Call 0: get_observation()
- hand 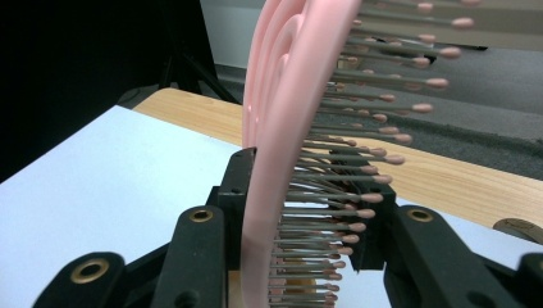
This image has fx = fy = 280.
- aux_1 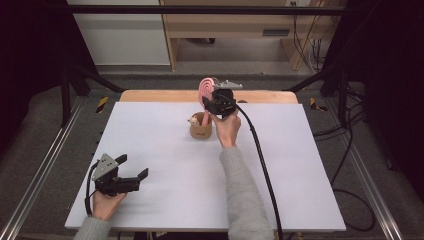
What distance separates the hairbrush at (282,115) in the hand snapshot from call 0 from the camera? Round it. 5 centimetres
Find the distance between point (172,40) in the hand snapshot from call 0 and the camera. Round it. 129 centimetres
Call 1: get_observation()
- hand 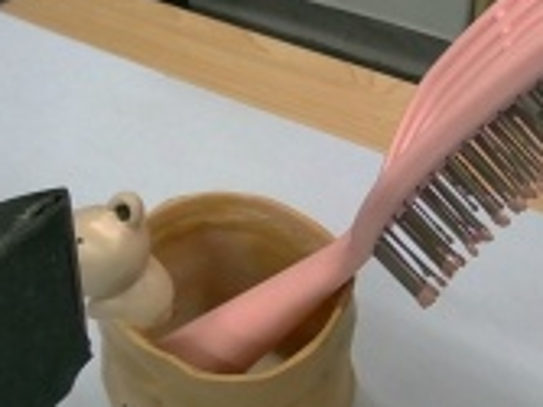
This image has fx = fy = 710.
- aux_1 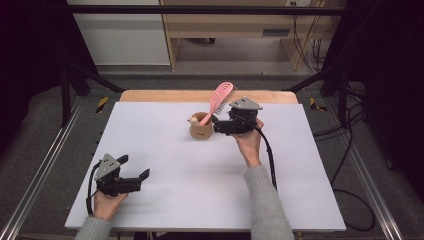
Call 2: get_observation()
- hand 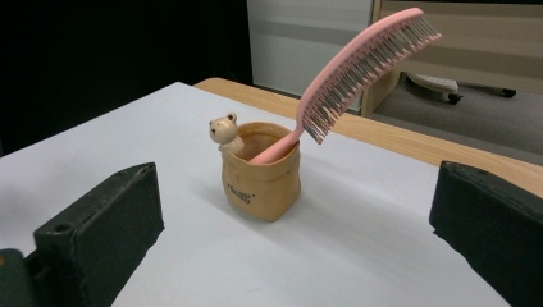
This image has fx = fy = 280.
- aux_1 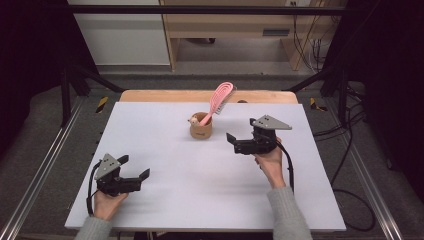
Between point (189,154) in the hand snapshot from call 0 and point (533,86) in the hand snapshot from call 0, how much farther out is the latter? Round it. 103 centimetres
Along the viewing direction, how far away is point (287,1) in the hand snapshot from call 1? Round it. 166 centimetres
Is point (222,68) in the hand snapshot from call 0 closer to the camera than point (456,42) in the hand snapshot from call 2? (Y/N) N
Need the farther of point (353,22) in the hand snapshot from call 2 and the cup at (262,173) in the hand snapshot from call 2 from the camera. Point (353,22) in the hand snapshot from call 2
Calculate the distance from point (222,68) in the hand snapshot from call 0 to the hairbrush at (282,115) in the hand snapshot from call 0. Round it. 179 centimetres
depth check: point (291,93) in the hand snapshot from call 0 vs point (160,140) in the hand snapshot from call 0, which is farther Point (160,140) in the hand snapshot from call 0
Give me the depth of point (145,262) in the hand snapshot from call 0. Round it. 6 centimetres
